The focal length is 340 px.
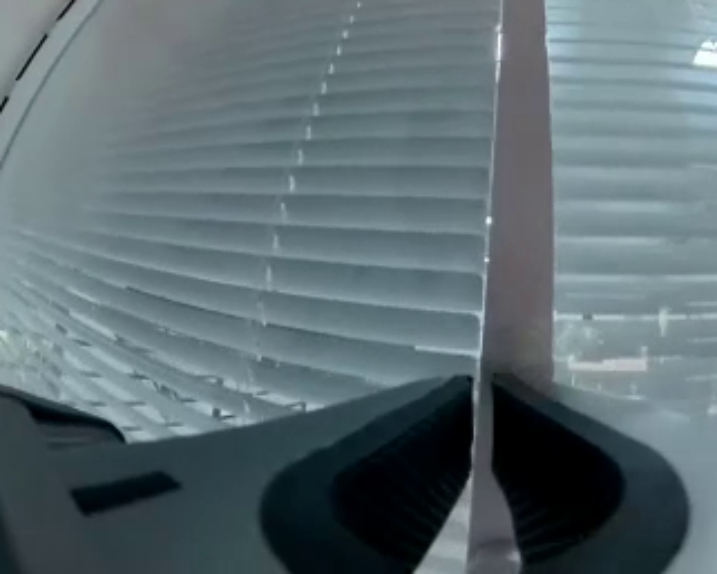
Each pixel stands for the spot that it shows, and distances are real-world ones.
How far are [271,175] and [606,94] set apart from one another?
10.61 inches

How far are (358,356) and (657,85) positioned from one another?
291 mm

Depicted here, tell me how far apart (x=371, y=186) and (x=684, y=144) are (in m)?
0.227

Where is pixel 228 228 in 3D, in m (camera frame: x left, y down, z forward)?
(0.105, -0.043, 0.280)

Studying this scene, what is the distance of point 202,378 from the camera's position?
0.862ft

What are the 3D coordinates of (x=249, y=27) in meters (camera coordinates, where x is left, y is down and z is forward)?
(0.156, -0.300, 0.353)

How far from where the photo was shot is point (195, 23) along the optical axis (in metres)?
0.423

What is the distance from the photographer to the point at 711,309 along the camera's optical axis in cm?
12.7

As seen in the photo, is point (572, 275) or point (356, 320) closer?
point (572, 275)

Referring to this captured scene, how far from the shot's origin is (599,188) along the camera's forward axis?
0.542 feet

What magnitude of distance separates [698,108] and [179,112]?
509 mm

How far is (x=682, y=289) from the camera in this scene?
13.7 cm

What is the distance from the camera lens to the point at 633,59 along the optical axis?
0.533 feet

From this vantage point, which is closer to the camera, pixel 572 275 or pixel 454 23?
pixel 572 275

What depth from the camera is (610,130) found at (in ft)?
0.545

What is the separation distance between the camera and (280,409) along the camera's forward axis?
229 mm
